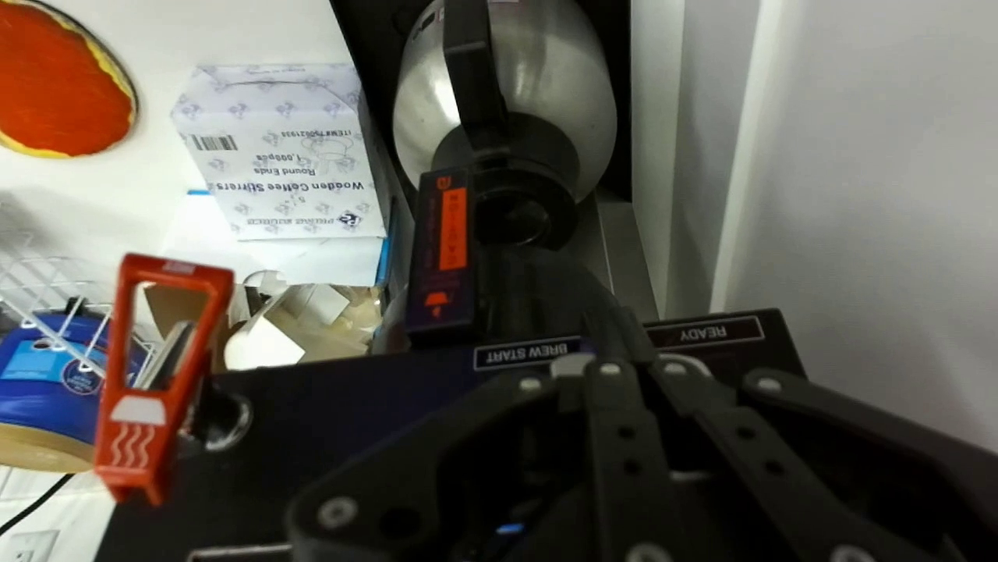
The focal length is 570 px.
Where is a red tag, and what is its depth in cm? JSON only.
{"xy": [161, 375], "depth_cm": 15.1}
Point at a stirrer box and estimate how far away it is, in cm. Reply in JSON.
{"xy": [284, 165], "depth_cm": 48.3}
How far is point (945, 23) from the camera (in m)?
0.19
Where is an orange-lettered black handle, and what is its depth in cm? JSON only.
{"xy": [444, 250], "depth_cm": 21.3}
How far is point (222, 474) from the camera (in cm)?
18.0
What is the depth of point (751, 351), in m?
0.18
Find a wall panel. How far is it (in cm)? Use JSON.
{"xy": [858, 156], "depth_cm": 26.1}
